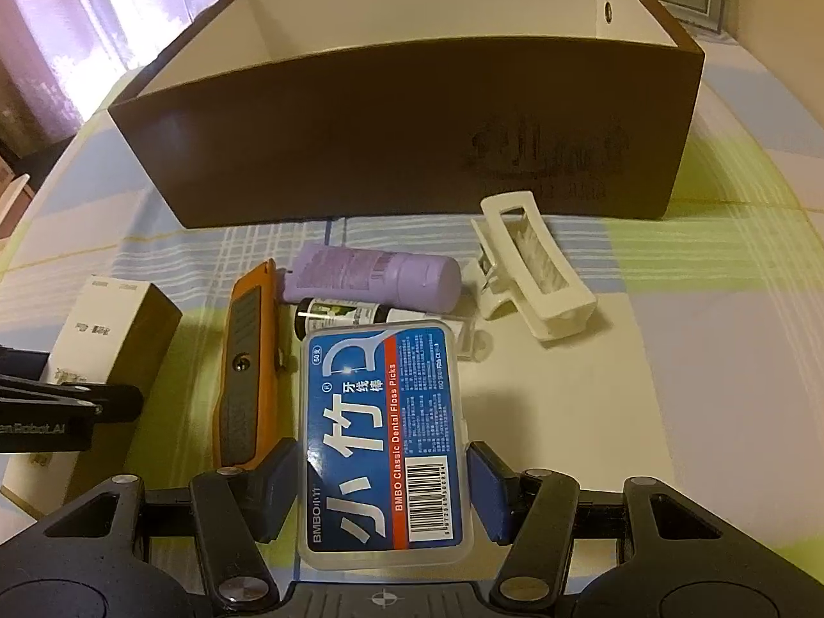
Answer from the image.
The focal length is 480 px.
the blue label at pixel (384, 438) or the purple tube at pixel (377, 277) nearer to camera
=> blue label
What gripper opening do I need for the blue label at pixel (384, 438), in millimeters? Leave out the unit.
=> 43
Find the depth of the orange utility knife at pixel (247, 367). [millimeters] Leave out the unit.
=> 239
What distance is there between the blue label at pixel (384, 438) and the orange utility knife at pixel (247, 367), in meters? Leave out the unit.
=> 0.127
